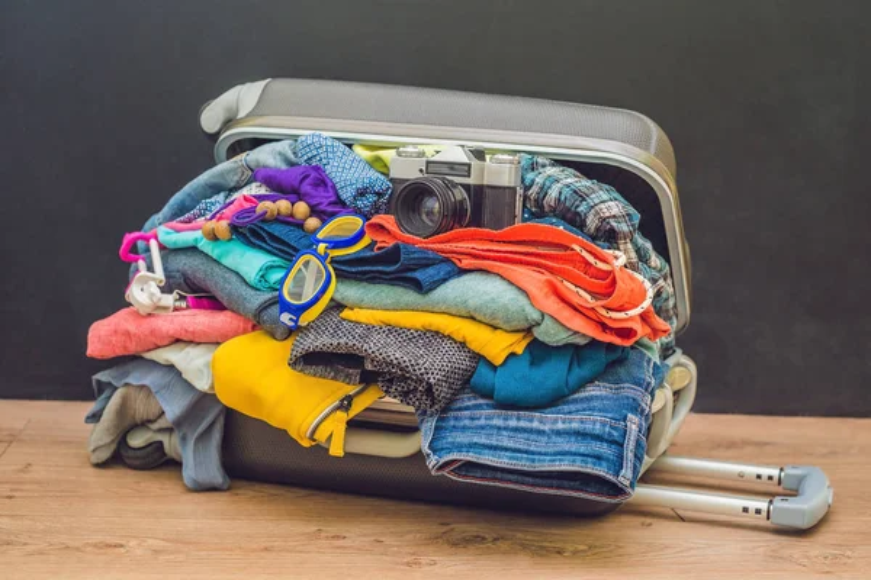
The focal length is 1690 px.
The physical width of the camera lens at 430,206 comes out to 0.2 feet.
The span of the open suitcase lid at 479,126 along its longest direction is 1.6 feet.
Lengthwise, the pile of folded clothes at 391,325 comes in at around 1.9 feet.
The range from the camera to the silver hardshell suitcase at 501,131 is 5.9 feet.
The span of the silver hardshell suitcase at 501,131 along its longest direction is 2.5 feet.
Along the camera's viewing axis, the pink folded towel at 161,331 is 5.9 feet out.
